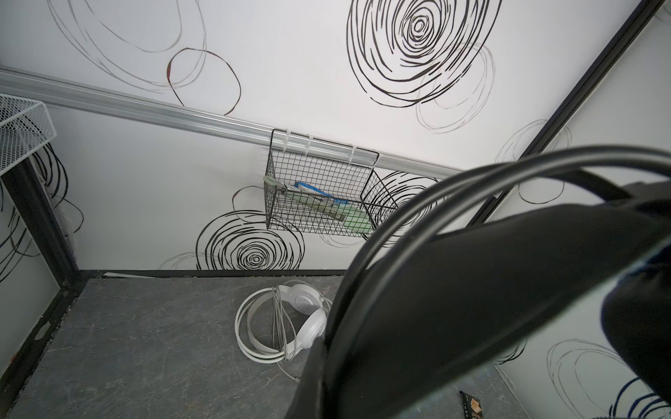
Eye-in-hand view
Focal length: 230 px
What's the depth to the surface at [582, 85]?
About 24.9 inches from the camera.
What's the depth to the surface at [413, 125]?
About 23.4 inches from the camera.
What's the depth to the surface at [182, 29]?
About 15.2 inches from the camera.
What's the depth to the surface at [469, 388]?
About 25.9 inches from the camera.
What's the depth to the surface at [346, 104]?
About 20.5 inches from the camera.
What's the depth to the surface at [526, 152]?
About 29.1 inches from the camera.
